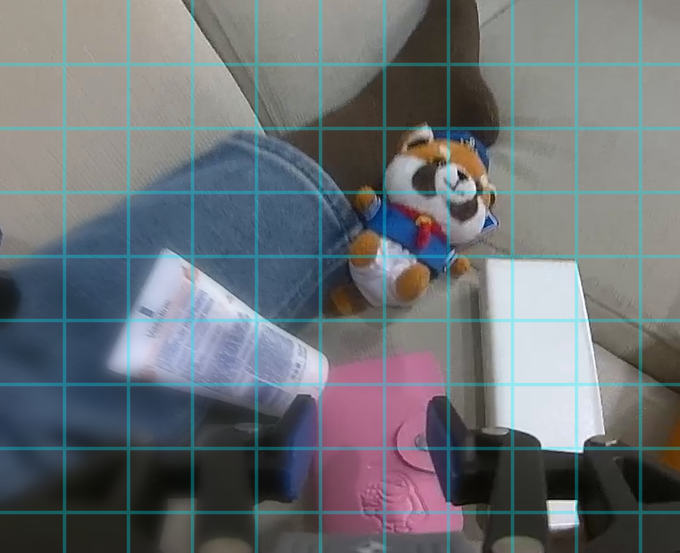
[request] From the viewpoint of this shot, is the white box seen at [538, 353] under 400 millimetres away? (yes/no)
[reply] yes
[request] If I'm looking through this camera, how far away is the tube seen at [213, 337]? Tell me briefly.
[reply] Looks like 217 millimetres.
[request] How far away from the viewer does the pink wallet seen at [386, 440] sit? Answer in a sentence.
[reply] It's 240 millimetres away.
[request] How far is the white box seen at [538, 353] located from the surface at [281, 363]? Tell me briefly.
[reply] Best guess: 132 millimetres.
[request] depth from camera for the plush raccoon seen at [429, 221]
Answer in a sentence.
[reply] It's 284 millimetres away.
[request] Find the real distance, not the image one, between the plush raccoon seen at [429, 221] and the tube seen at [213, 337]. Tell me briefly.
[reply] Best guess: 141 millimetres.
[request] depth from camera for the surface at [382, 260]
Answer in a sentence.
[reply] Its depth is about 263 millimetres.
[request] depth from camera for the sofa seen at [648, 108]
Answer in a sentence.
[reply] I'd say 361 millimetres.
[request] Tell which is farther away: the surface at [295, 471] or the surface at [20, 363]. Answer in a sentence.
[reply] The surface at [20, 363] sits farther back.
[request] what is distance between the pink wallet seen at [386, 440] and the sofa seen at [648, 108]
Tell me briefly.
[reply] Estimated: 363 millimetres.
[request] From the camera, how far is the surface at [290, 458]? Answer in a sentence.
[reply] It's about 95 millimetres away.
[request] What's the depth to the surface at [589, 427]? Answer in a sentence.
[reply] The camera is 213 millimetres from the surface at [589, 427].
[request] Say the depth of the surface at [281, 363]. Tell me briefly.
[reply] Approximately 239 millimetres.
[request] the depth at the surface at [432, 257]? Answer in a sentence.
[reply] The depth is 283 millimetres.
